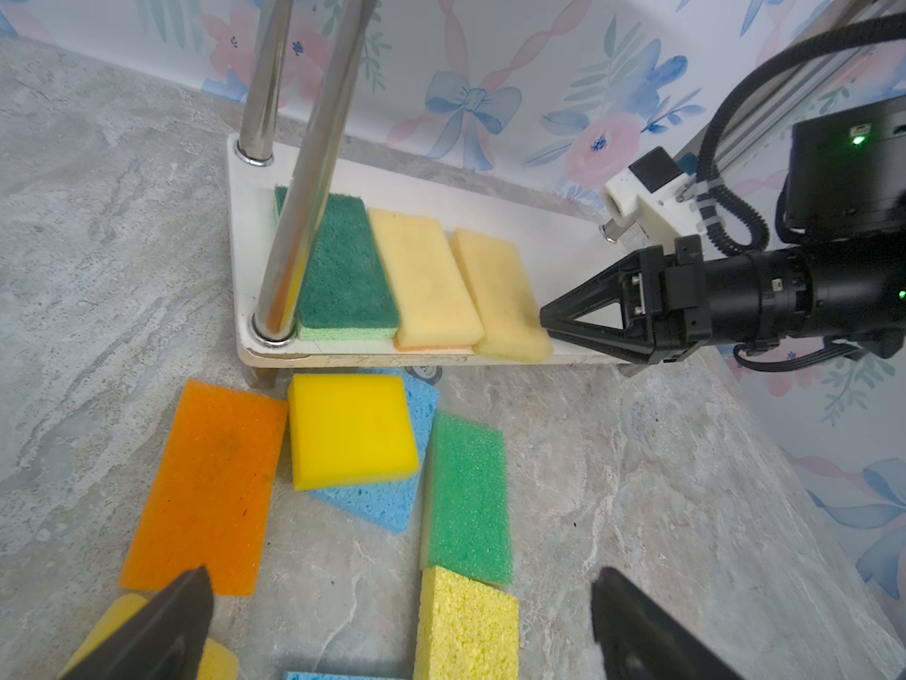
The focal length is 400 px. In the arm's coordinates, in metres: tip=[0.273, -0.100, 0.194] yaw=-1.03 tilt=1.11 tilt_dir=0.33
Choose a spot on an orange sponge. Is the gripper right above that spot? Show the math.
Orange sponge: at (203, 524)
Where the gripper would land: (272, 630)
Gap right in the image ~ -0.051 m
Gap up in the image ~ 0.048 m
Image right, in the arm's axes = (cos(yaw), sin(yaw)) = (cos(-1.03), sin(-1.03)) = (0.515, -0.857)
Image up, in the arm's axes = (-sin(yaw), cos(yaw)) = (0.857, 0.515)
Move = gap right * image right + gap up * image up = -0.051 * (0.515, -0.857) + 0.048 * (0.857, 0.515) = (0.015, 0.068) m
New position = tip + move = (0.273, -0.100) + (0.015, 0.068) = (0.288, -0.032) m
Length of the move = sqrt(0.015**2 + 0.068**2) = 0.070 m
Lined up (within 0.02 m)? 0.070 >= 0.02, so no
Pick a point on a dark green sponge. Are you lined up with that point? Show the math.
Dark green sponge: at (344, 307)
Where the gripper would land: (272, 630)
Gap right in the image ~ 0.004 m
Gap up in the image ~ 0.164 m
Image right, in the arm's axes = (cos(yaw), sin(yaw)) = (cos(-1.03), sin(-1.03)) = (0.515, -0.857)
Image up, in the arm's axes = (-sin(yaw), cos(yaw)) = (0.857, 0.515)
Move = gap right * image right + gap up * image up = 0.004 * (0.515, -0.857) + 0.164 * (0.857, 0.515) = (0.143, 0.081) m
New position = tip + move = (0.273, -0.100) + (0.143, 0.081) = (0.416, -0.019) m
Length of the move = sqrt(0.143**2 + 0.081**2) = 0.164 m
Lined up (within 0.02 m)? 0.164 >= 0.02, so no
